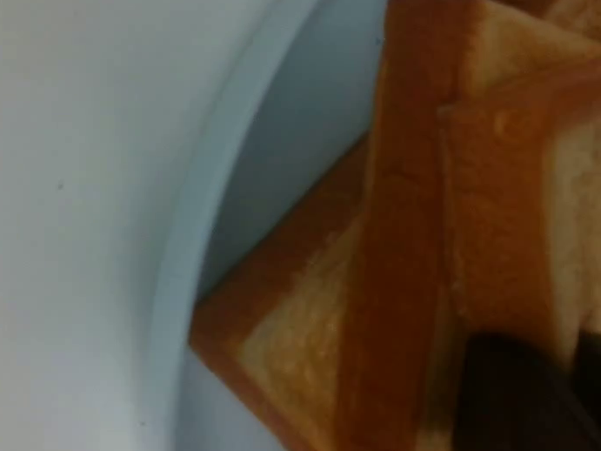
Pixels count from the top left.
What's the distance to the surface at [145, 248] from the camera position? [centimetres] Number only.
12.3
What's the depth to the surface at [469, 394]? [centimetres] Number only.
11.4
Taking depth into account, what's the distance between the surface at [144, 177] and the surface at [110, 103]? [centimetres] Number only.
1.3
